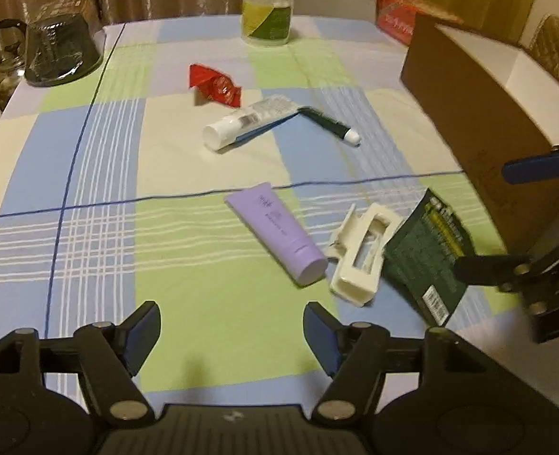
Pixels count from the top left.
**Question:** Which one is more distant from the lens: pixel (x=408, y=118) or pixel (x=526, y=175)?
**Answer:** Pixel (x=408, y=118)

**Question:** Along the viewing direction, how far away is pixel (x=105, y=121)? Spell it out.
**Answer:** Thirty-six centimetres

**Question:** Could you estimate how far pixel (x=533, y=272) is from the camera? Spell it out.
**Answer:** Fourteen centimetres

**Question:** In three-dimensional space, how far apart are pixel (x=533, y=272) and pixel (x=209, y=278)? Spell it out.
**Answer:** Twenty-two centimetres

